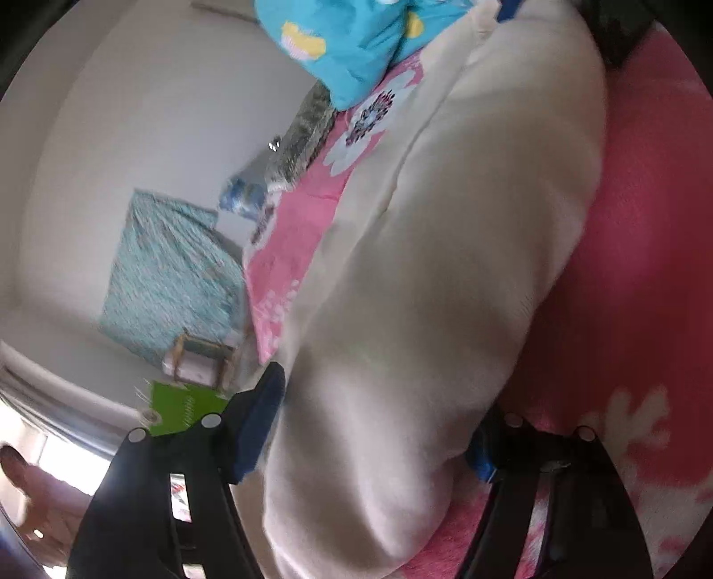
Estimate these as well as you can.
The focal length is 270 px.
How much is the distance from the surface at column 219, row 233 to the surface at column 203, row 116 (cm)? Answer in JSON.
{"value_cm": 86.5}
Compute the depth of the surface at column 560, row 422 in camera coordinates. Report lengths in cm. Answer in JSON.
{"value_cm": 8.3}
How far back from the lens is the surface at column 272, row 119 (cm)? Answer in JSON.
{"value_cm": 157.0}
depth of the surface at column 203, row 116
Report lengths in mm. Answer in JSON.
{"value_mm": 1396}
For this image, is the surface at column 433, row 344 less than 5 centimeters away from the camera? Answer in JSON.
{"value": false}
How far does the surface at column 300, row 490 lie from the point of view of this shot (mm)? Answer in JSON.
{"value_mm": 97}
